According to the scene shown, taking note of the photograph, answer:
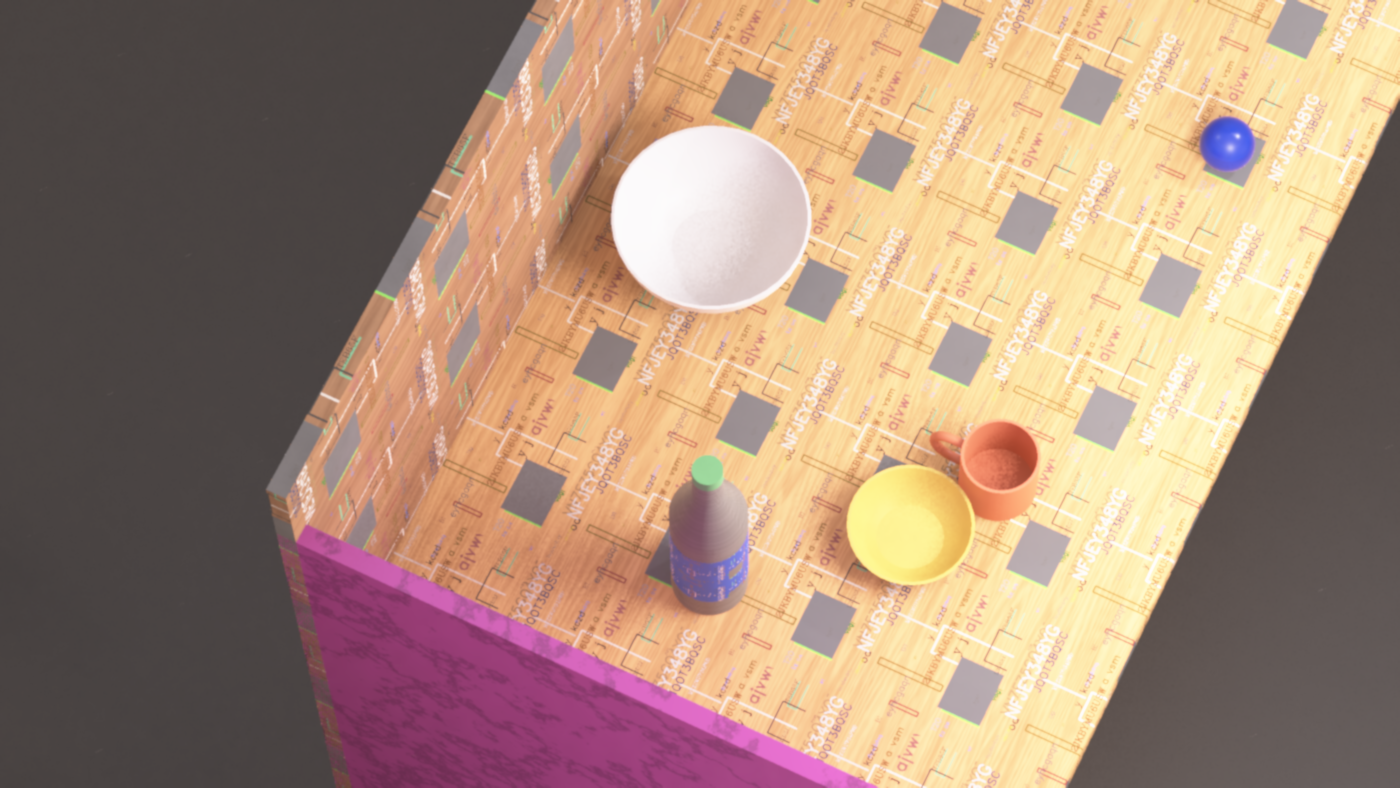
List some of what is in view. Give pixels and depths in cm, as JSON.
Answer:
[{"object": "bottle", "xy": [708, 540], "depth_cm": 510.4}, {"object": "ball", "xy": [1227, 144], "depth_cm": 540.9}]

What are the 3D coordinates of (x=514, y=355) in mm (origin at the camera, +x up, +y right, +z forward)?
(38, -185, 5390)

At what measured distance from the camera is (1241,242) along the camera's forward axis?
5428 mm

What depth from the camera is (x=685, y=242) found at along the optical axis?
5.429 metres

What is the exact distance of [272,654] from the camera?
6206 mm

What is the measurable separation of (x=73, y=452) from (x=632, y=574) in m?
1.205

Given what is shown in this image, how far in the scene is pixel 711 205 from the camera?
544.3 centimetres

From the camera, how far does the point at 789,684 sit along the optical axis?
525.9 centimetres

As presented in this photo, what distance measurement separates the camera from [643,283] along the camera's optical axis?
5.332m

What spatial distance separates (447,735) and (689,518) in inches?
13.98

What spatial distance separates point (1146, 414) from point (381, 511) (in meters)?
0.776

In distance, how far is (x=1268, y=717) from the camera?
616.8cm

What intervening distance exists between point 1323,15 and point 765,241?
24.65 inches

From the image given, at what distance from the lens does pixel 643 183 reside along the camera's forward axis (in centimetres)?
541.1

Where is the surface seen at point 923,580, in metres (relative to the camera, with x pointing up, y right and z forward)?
(-0.182, 0.218, 5.265)

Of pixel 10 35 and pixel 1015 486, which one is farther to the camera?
pixel 10 35

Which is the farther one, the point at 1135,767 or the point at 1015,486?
the point at 1135,767
